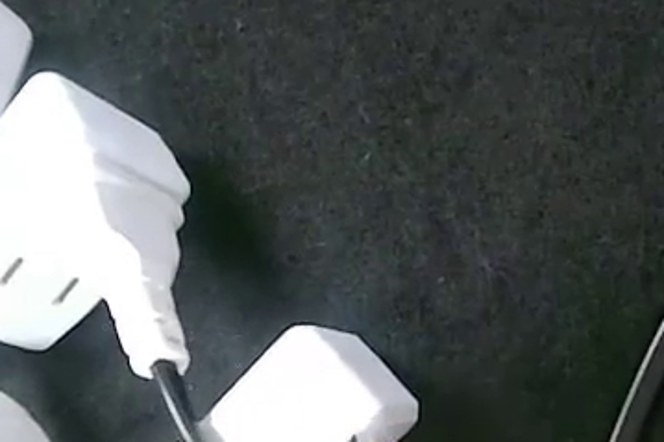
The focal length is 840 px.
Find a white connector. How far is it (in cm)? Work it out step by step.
Location: (56, 221)
Edge pixels: (37, 349), (97, 99)
Size in pixels = √((97 - 37)² + (349 - 99)²) = 257 px
Actual size ≈ 4.9 cm
Distance = focal length × actual size / size in pixels = 840 × 4.9 / 257 = 16.0 cm
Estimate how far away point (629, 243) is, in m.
0.146
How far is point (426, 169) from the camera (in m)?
0.158
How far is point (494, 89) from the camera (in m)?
0.157
